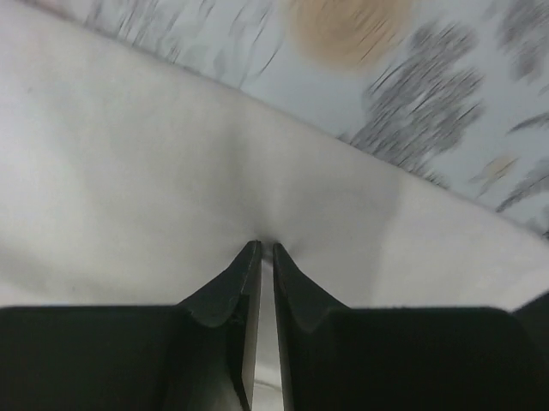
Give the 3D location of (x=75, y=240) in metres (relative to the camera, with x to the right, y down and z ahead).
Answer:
(-0.085, 0.014, 0.148)

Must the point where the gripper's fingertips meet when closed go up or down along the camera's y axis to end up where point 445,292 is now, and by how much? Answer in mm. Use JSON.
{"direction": "down", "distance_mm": 23}

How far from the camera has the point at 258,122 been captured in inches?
4.98

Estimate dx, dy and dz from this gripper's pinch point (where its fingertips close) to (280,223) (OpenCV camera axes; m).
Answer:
(0.007, -0.011, 0.000)

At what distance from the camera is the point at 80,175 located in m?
0.133

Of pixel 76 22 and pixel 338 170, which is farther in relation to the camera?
pixel 338 170

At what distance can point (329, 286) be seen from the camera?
0.550 feet

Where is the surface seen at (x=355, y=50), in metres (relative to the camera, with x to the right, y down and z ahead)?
(0.031, -0.055, 0.117)

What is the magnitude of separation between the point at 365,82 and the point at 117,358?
12.0cm

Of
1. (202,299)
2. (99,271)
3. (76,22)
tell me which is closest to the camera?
(202,299)

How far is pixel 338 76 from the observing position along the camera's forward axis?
12.1 cm

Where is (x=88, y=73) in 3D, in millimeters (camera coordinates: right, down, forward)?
(-62, -47, 116)

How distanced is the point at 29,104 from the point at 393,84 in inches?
5.20

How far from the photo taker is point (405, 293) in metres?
0.166

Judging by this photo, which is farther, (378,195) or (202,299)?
(378,195)

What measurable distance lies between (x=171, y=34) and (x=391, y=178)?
0.100m

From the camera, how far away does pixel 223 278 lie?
0.099 m

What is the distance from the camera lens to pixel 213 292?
89mm

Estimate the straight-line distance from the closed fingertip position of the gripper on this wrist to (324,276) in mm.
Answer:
37

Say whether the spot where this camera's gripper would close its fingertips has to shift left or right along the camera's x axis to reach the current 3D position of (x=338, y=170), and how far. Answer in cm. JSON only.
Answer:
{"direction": "right", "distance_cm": 3.0}

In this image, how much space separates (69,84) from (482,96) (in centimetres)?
15.2

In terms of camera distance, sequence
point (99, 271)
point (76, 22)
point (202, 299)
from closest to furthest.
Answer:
1. point (202, 299)
2. point (76, 22)
3. point (99, 271)

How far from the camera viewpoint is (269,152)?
132 mm

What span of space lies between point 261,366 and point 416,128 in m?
0.147

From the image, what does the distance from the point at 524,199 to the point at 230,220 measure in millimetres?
132

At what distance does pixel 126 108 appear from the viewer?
0.122 meters

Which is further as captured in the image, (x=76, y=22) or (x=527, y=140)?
(x=527, y=140)
